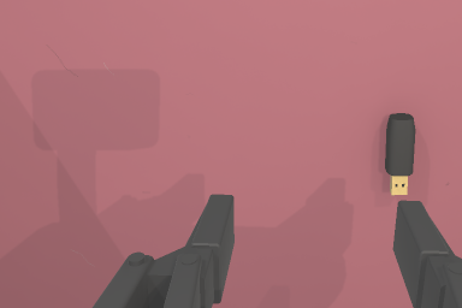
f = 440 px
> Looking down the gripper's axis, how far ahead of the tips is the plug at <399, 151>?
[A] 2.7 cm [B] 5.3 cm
[B]
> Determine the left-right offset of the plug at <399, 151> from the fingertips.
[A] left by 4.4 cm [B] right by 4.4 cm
[B]
